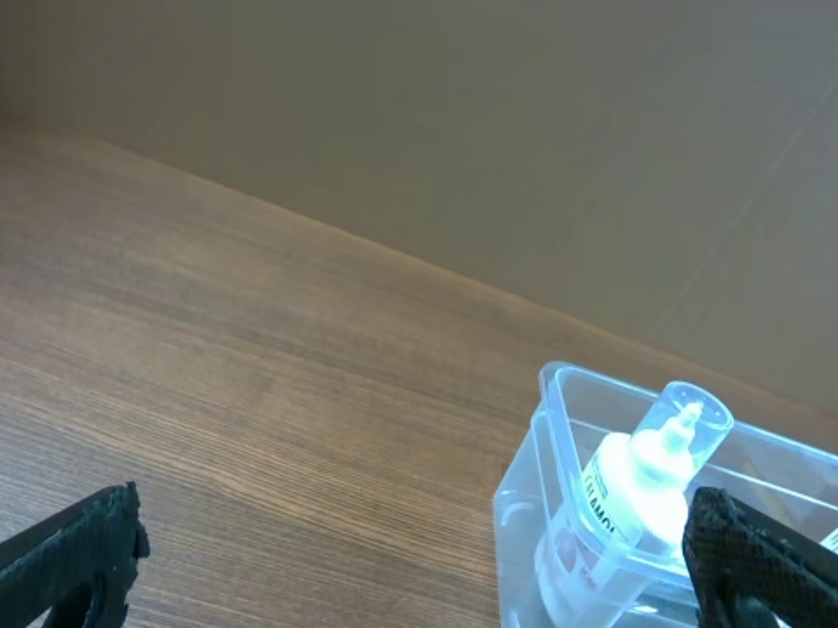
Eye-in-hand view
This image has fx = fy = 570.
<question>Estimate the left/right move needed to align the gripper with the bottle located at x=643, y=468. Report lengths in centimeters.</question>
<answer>9.8 centimeters to the right</answer>
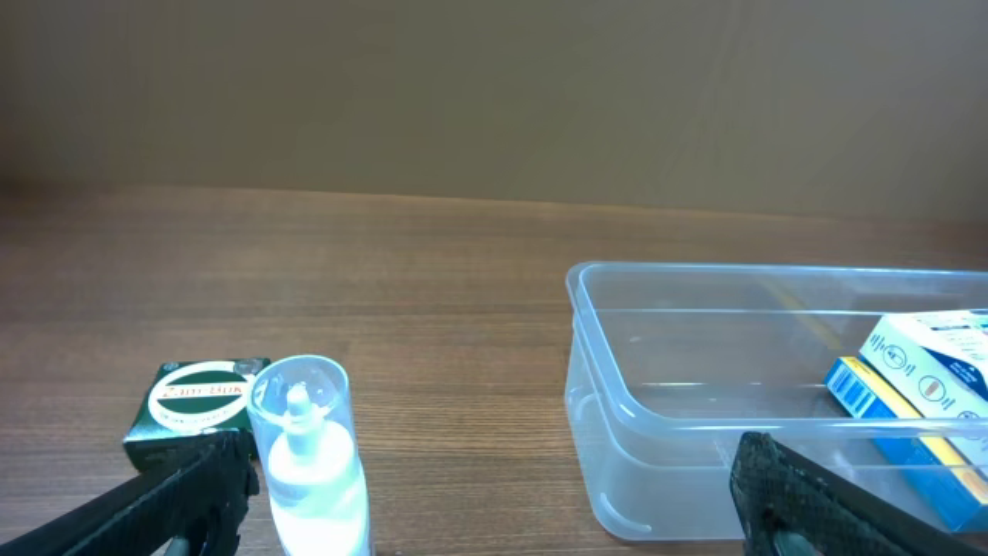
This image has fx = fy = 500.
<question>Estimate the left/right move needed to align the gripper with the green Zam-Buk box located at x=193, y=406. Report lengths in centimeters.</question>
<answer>16.9 centimeters to the left</answer>
